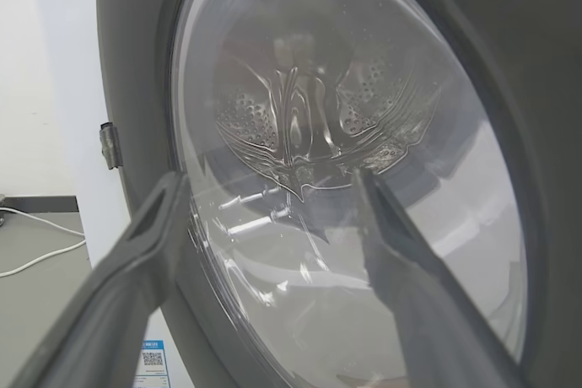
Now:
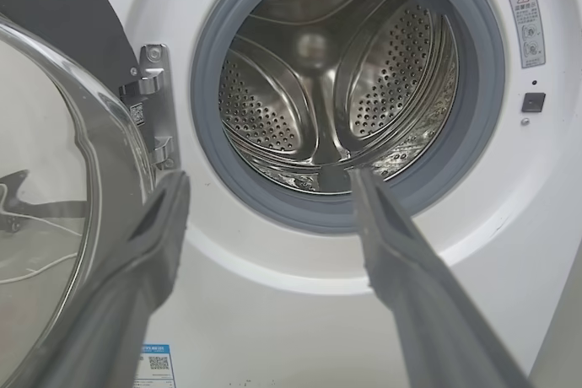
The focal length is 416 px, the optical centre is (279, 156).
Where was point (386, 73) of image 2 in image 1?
[375, 71]
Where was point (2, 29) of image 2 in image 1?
moved
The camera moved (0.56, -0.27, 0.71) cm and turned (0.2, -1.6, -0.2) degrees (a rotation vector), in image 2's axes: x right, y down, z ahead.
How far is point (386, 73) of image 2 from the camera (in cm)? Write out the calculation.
Match in image 1: (375, 71)
Lens distortion: small
Corrected for the turn = (375, 71) rotated by (-0.2, 1.6, 0.2) degrees = (388, 72)
Parallax in x = 388 - 386 = 2 px, too small to triangulate
Depth ≈ 81.5 cm
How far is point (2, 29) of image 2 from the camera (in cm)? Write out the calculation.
Match in image 1: it moved, so can't triangulate
Depth ≈ 23.6 cm
